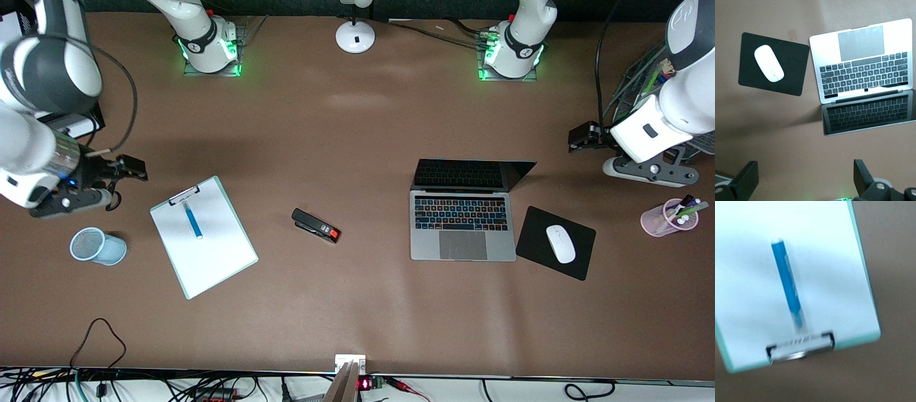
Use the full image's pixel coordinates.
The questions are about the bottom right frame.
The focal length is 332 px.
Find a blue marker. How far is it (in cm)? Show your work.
Pixel: (787, 282)
Edges: (777, 242), (799, 327)
Span in the image = sqrt((799 - 777)**2 + (327 - 242)**2) = 88 px
Actual span ~ 11.9 cm
Distance from the camera = focal length * actual span / span in the image = 332 * 11.9 / 88 = 44.9 cm
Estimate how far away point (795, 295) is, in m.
0.43
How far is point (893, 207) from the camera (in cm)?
40.8
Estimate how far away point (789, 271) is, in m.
0.42
